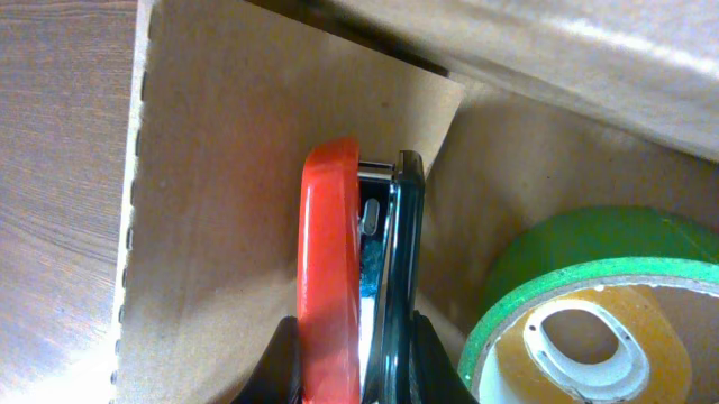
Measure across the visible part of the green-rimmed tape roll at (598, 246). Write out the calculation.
Real span ~ 7.1 cm
Opposite edges: (480, 321), (703, 228)
Span in the image = sqrt((703 - 480)**2 + (321 - 228)**2) = 242 px
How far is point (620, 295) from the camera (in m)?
0.110
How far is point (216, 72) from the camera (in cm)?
6.7
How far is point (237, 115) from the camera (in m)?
0.075
